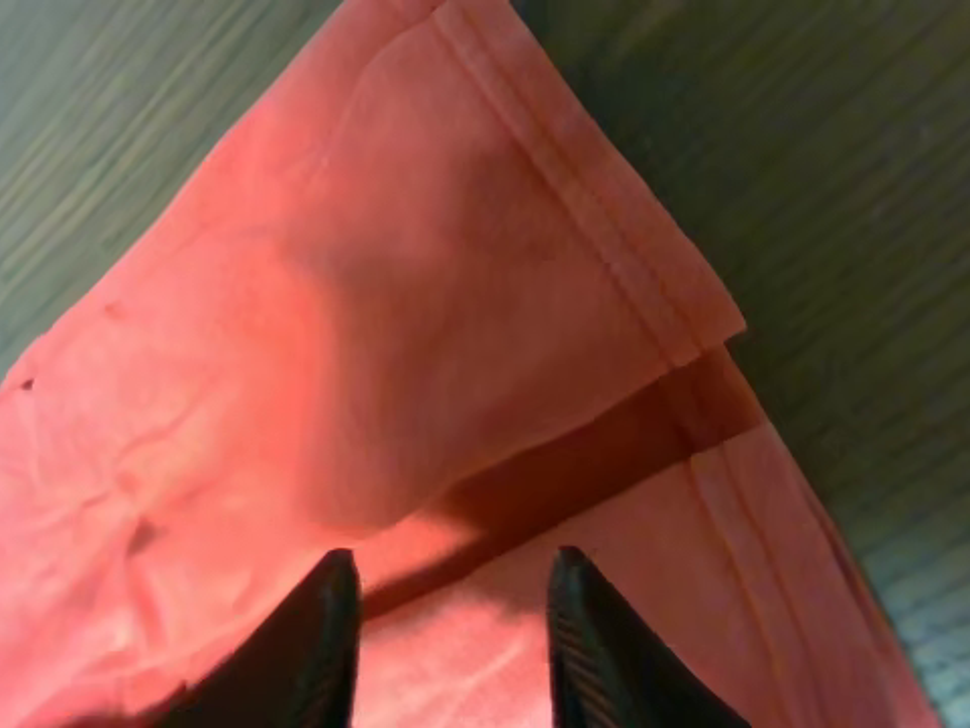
What move in the plane perpendicular to the gripper's axis makes the tool tip face the orange cloth at 368,365 head-on, in cm?

left by 1.9 / up by 1.1

How far forward until the jaws are level with the orange cloth at 368,365, in cm? Number only.

5.8

